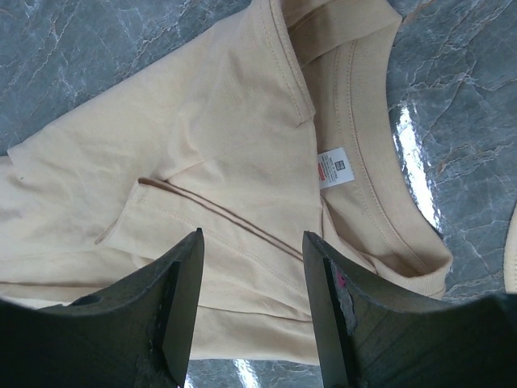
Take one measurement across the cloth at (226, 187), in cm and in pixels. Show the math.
Physical size ~ 26.6 cm
Opposite edges: (226, 18), (226, 358)
Apparent size = 358 - 18 = 340 px
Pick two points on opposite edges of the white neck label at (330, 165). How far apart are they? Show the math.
Physical size ~ 2.4 cm
Opposite edges: (326, 151), (337, 184)
Apparent size = sqrt((337 - 326)**2 + (184 - 151)**2) = 35 px
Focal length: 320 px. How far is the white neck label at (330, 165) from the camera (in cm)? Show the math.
Depth = focal length * physical size / apparent size = 320 * 2.4 / 35 = 21.9 cm
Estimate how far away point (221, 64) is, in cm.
17.4
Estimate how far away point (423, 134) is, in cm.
19.4
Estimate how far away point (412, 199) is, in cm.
20.6
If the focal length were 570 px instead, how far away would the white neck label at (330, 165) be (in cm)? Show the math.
Depth = focal length * physical size / apparent size = 570 * 2.4 / 35 = 39.1 cm
